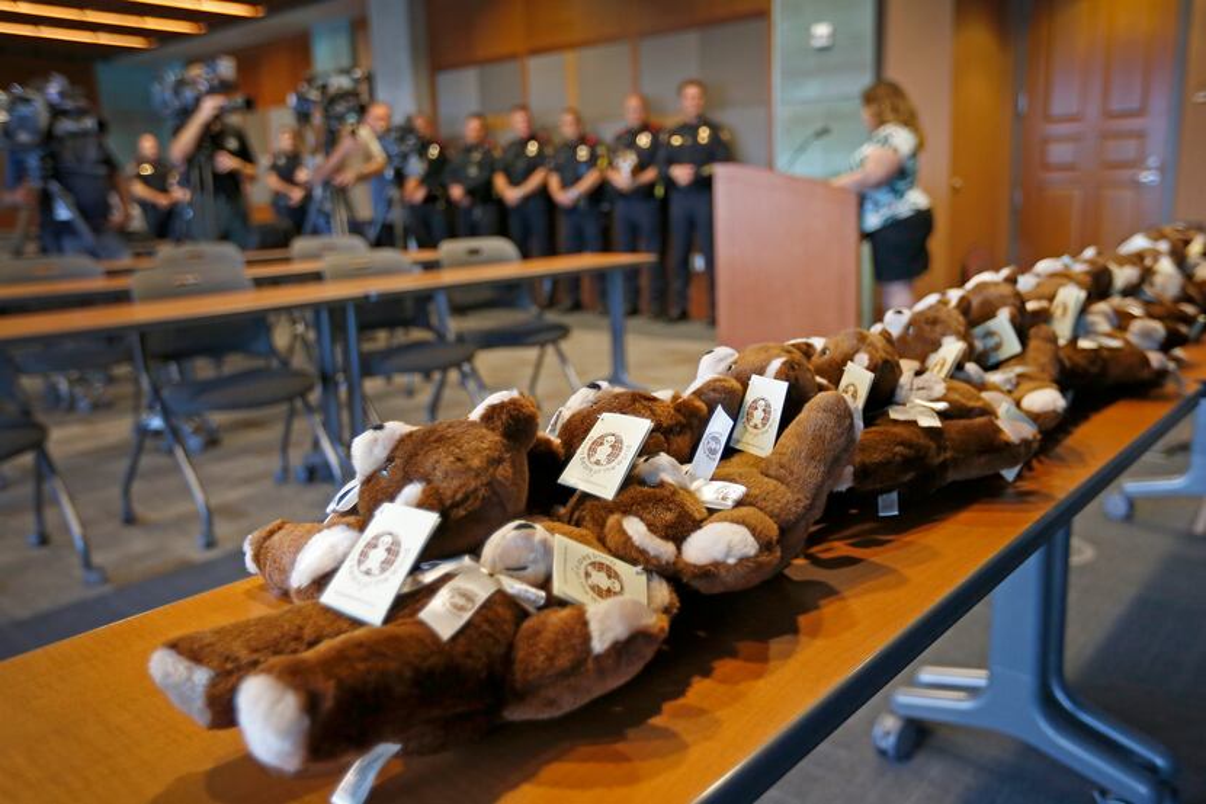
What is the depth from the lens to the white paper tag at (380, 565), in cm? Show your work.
Edge pixels: (410, 505), (348, 617)
True size across the view ≈ 9.2 cm
Apparent size = √((410 - 348)² + (617 - 505)²) = 128 px
Focal length ≈ 910 px
Depth = focal length · true size / apparent size = 910 · 9.2 / 128 = 65.4 cm
